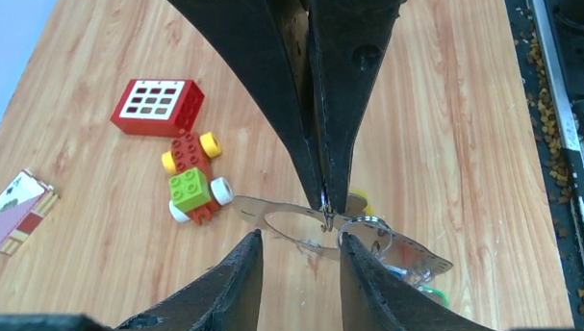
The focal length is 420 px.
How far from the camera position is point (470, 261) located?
0.336 metres

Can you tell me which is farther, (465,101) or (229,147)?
(229,147)

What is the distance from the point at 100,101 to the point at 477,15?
49.2 centimetres

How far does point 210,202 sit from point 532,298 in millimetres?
296

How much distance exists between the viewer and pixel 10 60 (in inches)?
26.54

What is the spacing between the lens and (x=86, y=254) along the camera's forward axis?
1.521 ft

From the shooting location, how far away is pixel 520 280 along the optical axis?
317 millimetres

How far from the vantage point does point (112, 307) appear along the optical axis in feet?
1.376

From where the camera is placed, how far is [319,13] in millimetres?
95

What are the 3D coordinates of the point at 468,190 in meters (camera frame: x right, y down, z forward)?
(0.158, 0.022, 0.367)

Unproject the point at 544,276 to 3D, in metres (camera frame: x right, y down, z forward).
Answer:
(0.198, 0.087, 0.313)

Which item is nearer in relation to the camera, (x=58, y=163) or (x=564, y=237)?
(x=564, y=237)

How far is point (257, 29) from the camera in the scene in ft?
0.333

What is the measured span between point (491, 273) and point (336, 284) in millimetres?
129

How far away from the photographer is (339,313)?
0.348 metres

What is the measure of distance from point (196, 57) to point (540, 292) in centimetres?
47.9

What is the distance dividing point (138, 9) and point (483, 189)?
1.898ft

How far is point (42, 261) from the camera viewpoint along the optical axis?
47.8cm

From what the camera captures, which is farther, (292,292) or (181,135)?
(181,135)

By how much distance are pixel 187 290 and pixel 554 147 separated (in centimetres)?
38.7

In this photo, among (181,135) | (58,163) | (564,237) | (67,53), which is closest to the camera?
(564,237)

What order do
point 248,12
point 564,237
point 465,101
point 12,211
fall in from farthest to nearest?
point 12,211, point 465,101, point 564,237, point 248,12

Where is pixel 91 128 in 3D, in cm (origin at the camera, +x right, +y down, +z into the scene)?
(-26.6, -4.9, 56.6)
